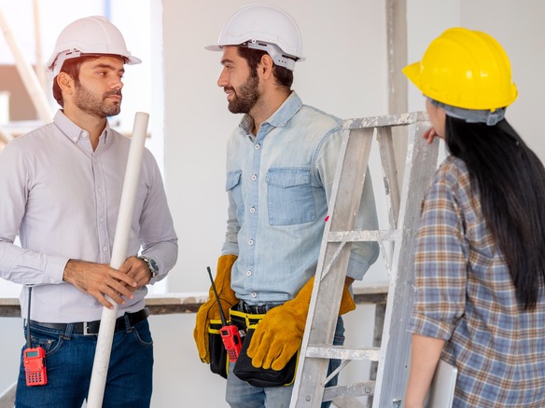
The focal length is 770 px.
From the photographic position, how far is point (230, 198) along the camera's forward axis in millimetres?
2513

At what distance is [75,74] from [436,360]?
136 cm

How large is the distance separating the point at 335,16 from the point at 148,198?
2.06 metres

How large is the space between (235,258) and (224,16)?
187 centimetres

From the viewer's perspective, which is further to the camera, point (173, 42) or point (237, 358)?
point (173, 42)

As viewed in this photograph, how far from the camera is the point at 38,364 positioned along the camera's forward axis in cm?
206

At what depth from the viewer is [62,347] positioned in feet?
6.95

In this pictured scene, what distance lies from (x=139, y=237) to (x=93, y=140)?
0.37 m

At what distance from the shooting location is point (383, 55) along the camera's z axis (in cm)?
417

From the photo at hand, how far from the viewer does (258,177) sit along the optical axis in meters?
2.26

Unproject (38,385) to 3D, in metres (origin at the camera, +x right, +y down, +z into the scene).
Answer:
(-0.64, 0.49, 2.09)

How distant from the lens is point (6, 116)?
12.6m

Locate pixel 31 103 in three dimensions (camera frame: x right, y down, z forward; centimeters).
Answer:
(-399, -166, 1266)

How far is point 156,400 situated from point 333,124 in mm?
2132

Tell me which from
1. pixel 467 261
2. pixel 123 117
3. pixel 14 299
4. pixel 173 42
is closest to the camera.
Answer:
pixel 467 261

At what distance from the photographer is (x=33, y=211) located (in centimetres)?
216

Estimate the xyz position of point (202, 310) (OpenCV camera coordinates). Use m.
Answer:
(-0.22, 0.34, 2.43)

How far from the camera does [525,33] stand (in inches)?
139

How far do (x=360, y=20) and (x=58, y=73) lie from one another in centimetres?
223

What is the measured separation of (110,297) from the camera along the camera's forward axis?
2.07 metres

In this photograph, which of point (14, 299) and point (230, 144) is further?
point (14, 299)

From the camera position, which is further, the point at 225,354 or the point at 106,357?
the point at 225,354

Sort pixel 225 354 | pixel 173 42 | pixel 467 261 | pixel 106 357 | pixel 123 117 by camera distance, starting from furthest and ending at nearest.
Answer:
pixel 123 117 → pixel 173 42 → pixel 225 354 → pixel 106 357 → pixel 467 261
